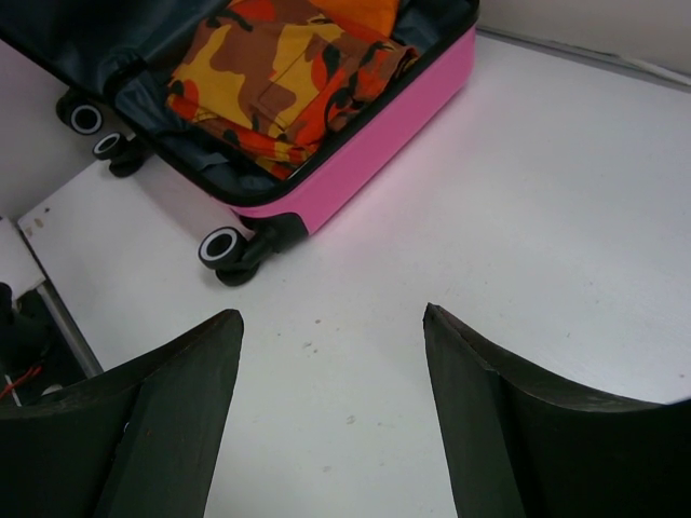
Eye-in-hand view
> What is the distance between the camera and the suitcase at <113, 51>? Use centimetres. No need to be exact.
~64 cm
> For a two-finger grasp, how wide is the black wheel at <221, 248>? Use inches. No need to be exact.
~2 in
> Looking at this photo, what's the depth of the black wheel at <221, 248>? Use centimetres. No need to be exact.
~48 cm
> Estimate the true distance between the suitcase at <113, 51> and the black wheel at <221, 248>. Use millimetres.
~408 mm
